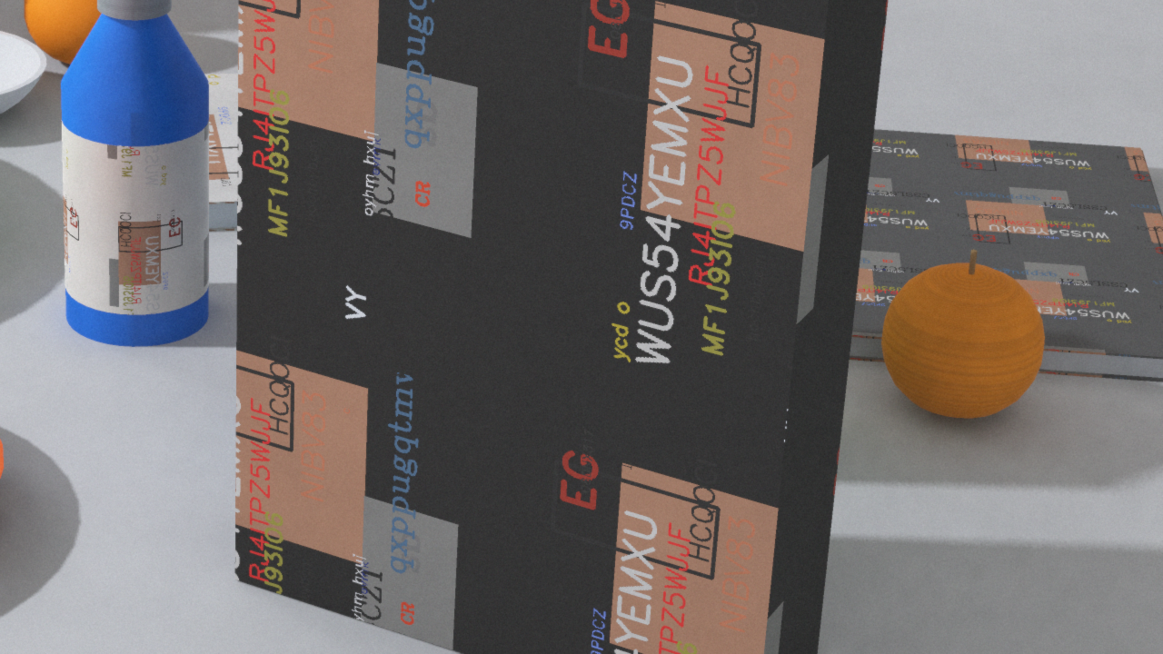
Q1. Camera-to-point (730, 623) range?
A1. 101.2 centimetres

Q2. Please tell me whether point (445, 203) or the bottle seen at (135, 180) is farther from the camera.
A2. the bottle seen at (135, 180)

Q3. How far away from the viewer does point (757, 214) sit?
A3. 94.6 centimetres

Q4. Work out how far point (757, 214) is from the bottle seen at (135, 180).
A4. 37.2 centimetres

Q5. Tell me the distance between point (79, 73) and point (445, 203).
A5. 28.6 centimetres

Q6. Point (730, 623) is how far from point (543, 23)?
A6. 21.2 centimetres

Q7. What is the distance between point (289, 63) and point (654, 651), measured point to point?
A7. 23.4 centimetres

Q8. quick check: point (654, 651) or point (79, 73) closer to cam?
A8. point (654, 651)

